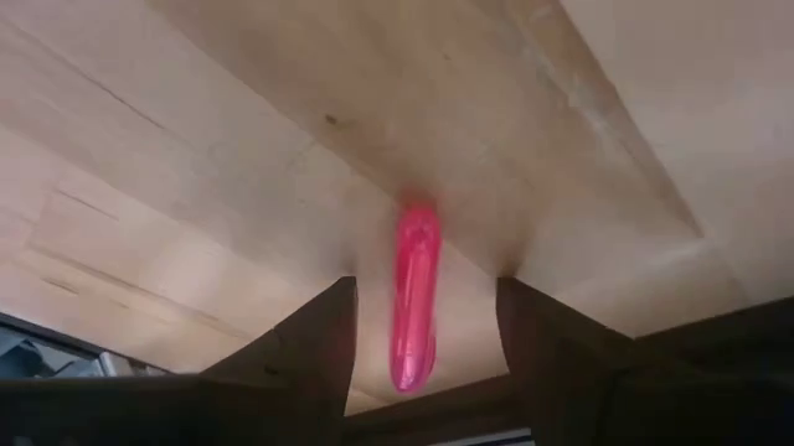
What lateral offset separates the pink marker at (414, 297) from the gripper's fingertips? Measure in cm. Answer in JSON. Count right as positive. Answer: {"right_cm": -0.5}
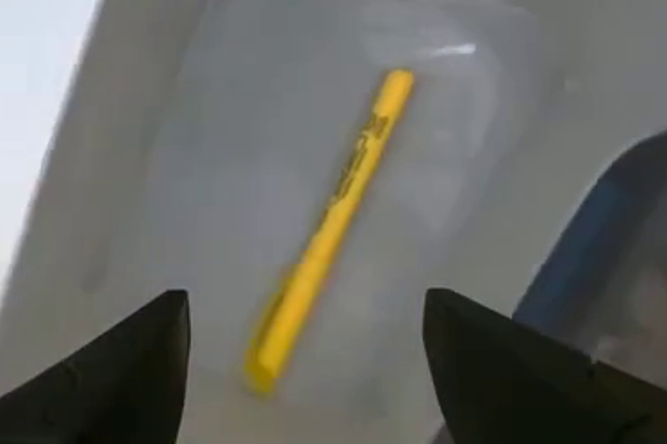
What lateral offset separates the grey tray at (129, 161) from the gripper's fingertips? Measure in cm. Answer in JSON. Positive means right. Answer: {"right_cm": -5.7}
